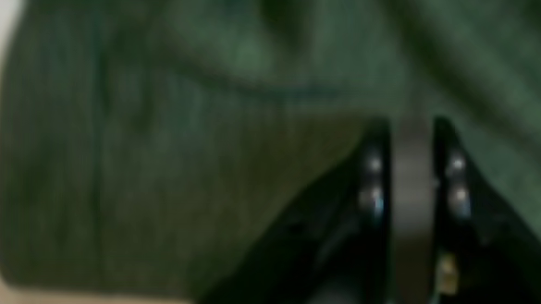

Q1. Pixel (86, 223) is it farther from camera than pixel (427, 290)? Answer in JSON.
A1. {"estimate": true}

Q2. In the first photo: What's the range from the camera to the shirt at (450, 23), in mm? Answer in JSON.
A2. {"estimate_mm": 110}

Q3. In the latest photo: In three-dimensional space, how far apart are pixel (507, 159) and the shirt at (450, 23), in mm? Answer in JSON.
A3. {"estimate_mm": 34}

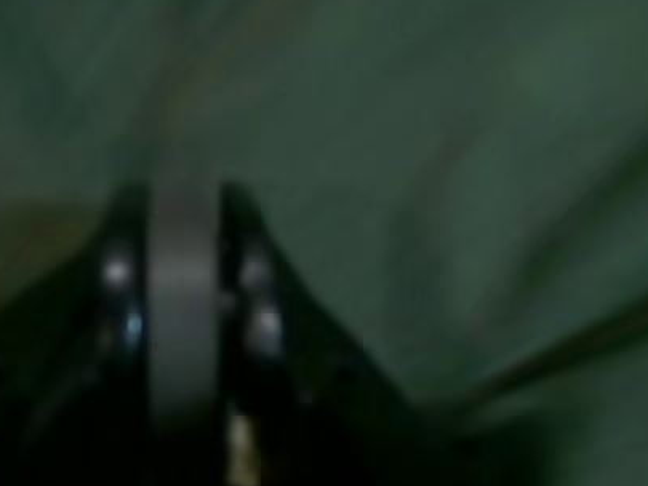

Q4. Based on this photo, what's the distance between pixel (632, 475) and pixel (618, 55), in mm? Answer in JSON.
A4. {"estimate_mm": 71}

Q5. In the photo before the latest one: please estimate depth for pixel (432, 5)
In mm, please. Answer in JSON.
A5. {"estimate_mm": 110}

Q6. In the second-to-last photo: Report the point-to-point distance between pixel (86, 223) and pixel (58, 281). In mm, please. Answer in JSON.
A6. {"estimate_mm": 15}

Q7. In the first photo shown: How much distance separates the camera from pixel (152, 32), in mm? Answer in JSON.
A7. {"estimate_mm": 126}

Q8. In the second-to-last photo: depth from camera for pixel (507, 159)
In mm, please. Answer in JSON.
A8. {"estimate_mm": 109}

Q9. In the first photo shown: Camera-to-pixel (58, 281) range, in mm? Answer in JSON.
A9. {"estimate_mm": 131}

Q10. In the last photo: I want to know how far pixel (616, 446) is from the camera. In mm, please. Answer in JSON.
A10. {"estimate_mm": 158}

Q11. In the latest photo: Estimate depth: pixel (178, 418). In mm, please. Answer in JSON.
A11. {"estimate_mm": 100}

